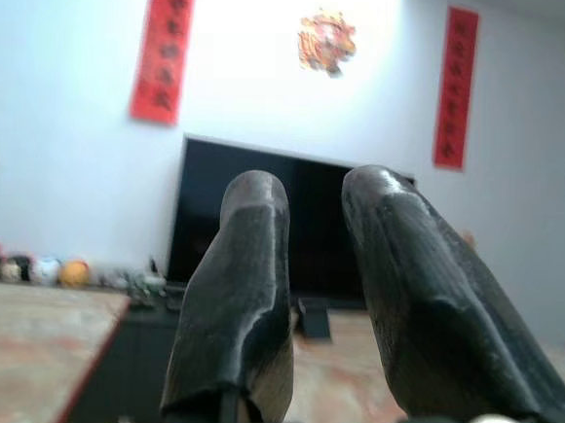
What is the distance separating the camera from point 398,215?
0.07 metres

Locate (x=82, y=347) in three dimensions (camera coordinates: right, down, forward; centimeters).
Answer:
(-34.7, 23.6, 67.5)

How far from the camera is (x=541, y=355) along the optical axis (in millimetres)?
68

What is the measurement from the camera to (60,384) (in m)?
0.53

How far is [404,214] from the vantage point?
2.71 inches

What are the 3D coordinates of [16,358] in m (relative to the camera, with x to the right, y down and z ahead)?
(-0.403, 0.223, 0.588)

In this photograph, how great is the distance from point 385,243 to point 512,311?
0.03 m

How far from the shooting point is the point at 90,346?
26.99 inches

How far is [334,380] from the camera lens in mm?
714

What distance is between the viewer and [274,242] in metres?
0.07

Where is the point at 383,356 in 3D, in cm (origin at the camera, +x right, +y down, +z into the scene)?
(2.0, 2.8, 7.8)

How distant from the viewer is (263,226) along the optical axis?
69mm

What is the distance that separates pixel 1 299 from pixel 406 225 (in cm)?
107.6

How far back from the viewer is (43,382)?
0.53 m
